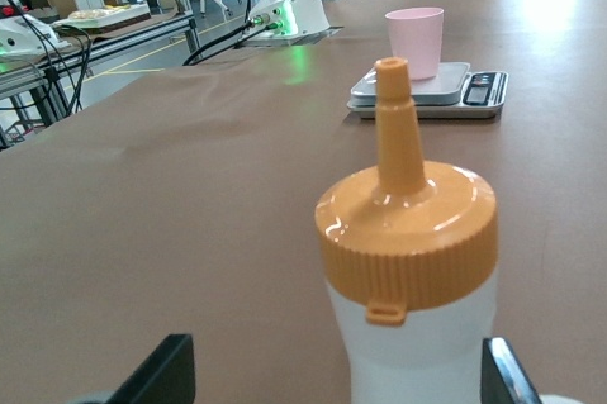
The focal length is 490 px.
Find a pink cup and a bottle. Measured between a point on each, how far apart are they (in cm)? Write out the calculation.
Pink cup: pixel (415, 28), depth ≈ 61.4 cm
Bottle: pixel (409, 224), depth ≈ 12.7 cm
Offset across the image ≈ 19.5 cm
Depth offset = 61.4 - 12.7 = 48.7 cm
Straight-line distance = √(offset across the image² + depth offset²) = √(19.5² + 48.7²) = 52.5 cm
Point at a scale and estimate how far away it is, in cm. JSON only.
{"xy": [456, 94], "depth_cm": 61.1}
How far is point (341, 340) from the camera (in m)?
0.307
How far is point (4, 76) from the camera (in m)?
1.305
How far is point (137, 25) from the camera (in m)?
1.853
